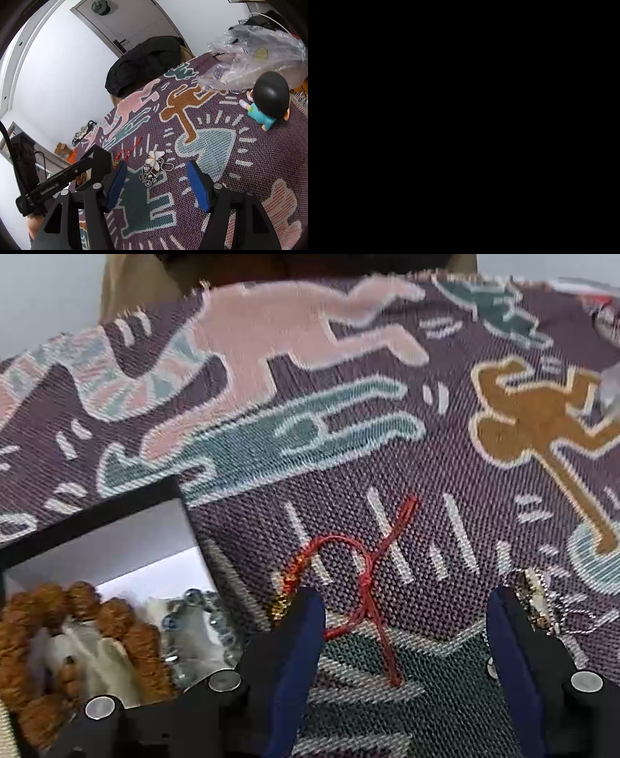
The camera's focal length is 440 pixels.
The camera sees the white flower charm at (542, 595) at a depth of 20.1cm.
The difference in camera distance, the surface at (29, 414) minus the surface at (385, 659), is 9.2cm.
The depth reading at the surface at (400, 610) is 21.3cm.
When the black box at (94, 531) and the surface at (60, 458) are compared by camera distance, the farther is the surface at (60, 458).
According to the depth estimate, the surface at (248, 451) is 27.0cm from the camera.
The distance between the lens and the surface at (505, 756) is 16.5cm.
